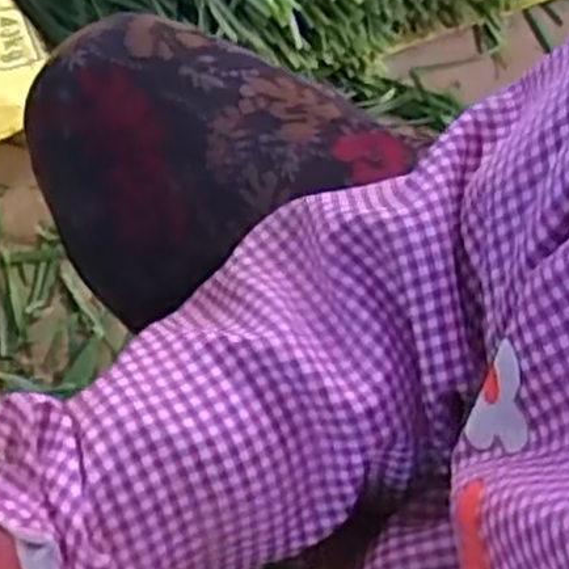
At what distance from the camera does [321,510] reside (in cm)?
38.1

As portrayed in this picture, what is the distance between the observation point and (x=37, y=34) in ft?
2.773

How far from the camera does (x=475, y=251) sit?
37.1 cm

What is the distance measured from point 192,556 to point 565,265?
0.173 meters

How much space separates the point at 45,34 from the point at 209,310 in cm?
54.1

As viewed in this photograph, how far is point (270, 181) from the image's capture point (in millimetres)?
436

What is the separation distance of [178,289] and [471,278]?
0.494ft

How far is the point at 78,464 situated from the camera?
33.8 centimetres

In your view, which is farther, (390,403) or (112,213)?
(112,213)

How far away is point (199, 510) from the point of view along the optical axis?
1.161 ft

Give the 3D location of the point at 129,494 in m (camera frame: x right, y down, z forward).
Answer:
(-0.053, 0.071, 0.339)

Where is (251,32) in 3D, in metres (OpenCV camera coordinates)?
(-0.027, -0.204, 0.769)

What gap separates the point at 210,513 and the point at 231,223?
131 mm

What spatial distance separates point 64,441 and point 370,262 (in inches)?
5.19

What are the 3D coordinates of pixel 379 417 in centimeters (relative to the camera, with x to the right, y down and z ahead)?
(3.4, 4.8, 36.4)

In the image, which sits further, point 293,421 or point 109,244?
point 109,244

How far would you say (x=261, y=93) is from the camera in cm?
44.3

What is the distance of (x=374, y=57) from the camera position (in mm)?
842

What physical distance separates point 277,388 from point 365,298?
48 millimetres

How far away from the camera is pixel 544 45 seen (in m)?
0.880
